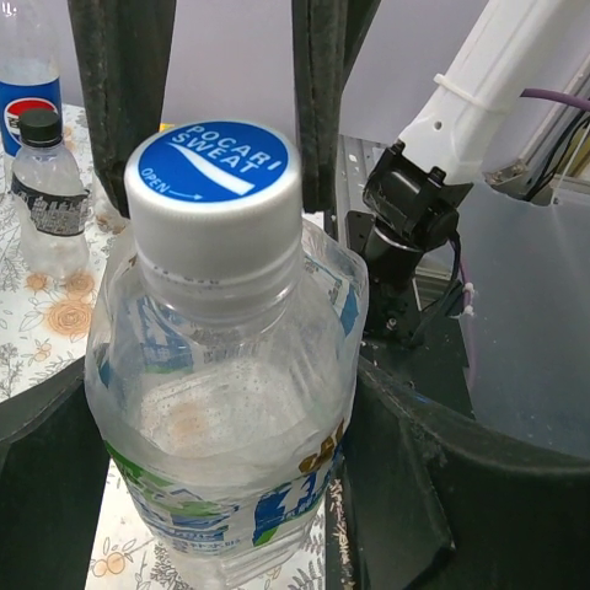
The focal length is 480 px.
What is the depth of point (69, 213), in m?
0.402
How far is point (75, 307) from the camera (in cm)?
44.3
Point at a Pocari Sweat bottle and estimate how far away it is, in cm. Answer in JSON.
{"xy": [231, 310], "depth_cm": 8.3}
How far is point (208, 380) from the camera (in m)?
0.090
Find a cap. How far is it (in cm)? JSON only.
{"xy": [212, 184], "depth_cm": 7.1}
